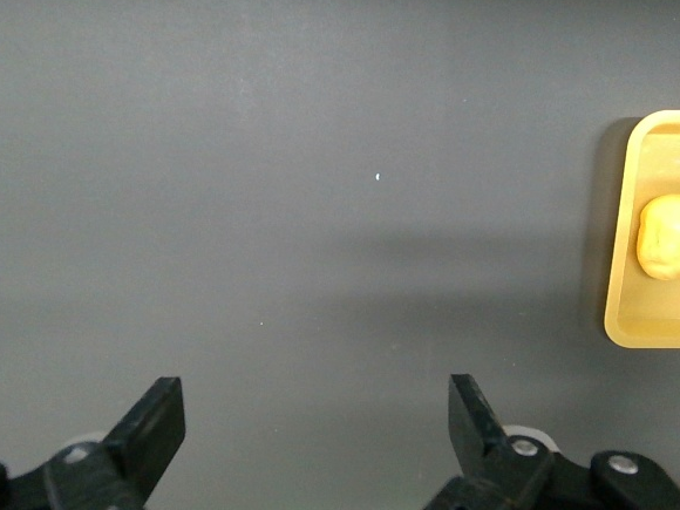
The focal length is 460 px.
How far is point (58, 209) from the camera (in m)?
0.51
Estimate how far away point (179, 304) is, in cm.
53.4
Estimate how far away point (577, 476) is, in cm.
10.2
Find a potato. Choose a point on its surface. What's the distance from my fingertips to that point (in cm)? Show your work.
Where the fingertips would meet: at (317, 405), depth ≈ 16.4 cm
Potato: at (674, 223), depth ≈ 47.4 cm
Ahead = object depth - fingertip depth = 47.4 - 16.4 = 31.0 cm
Right of the fingertips ≈ 35.7 cm
Down from the fingertips ≈ -7.3 cm
Straight-line distance = √(ahead² + right² + down²) = √(31.0² + 35.7² + (-7.3)²) = 47.8 cm
